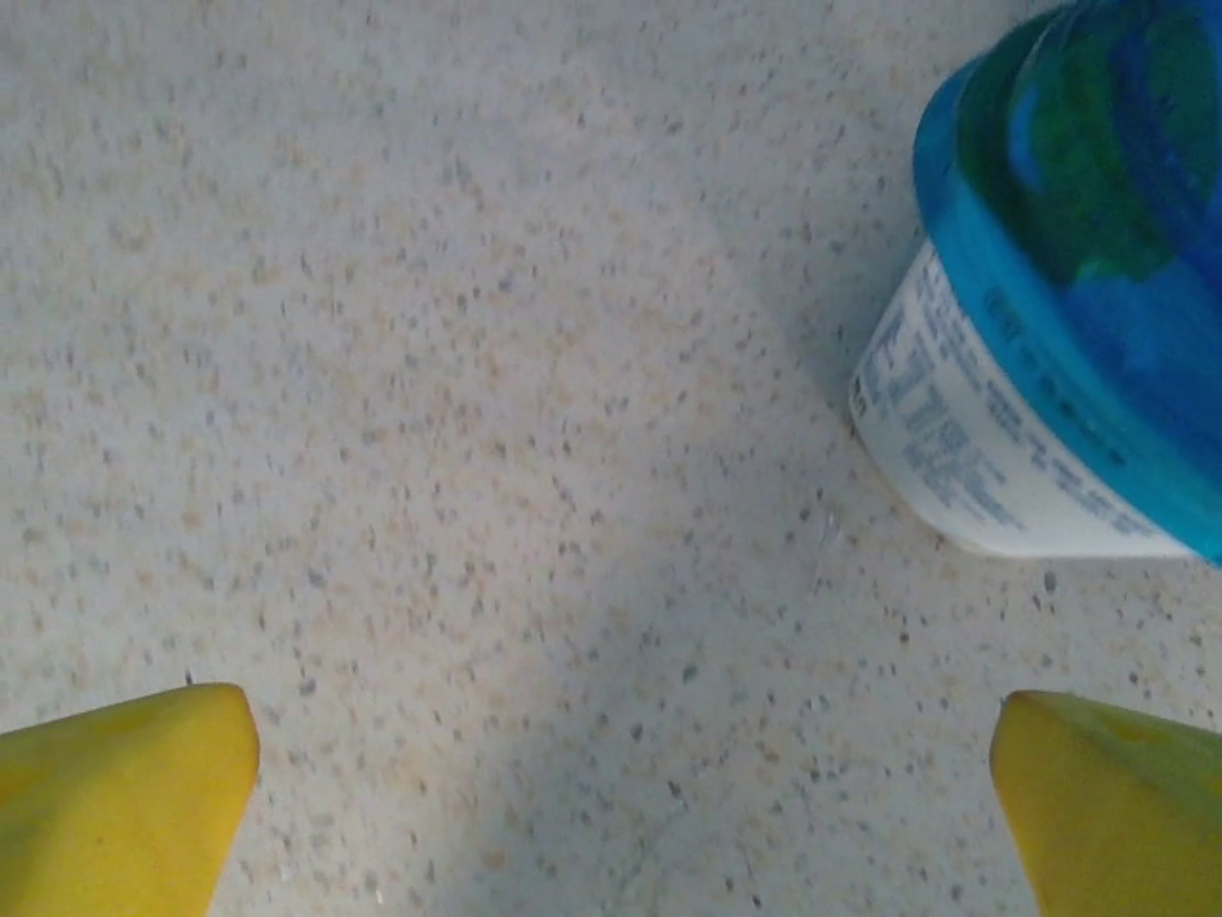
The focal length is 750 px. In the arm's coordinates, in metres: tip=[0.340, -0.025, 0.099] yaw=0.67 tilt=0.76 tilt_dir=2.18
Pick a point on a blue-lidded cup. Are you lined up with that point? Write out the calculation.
Blue-lidded cup: pixel (1070, 325)
Where the gripper would land if it went straight down: (601, 705)
Error right in the image ≈ 0.060 m
Error up in the image ≈ 0.052 m
Image right, in the arm's axes = (cos(yaw), sin(yaw)) = (cos(0.67), sin(0.67)) = (0.784, 0.621)
Image up, in the arm's axes = (-sin(yaw), cos(yaw)) = (-0.621, 0.784)
Move = error right × image right + error up × image up = 0.060 × (0.784, 0.621) + 0.052 × (-0.621, 0.784) = (0.015, 0.078) m
Goal = tip + move = (0.340, -0.025) + (0.015, 0.078) = (0.355, 0.053) m
Distance to move = √(0.015² + 0.078²) = 0.079 m
Lined up (within 0.02 m)? 0.079 ≥ 0.02, so no
